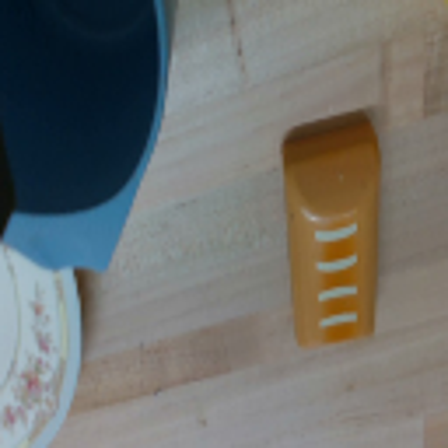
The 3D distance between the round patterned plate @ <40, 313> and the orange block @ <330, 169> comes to 7 in.
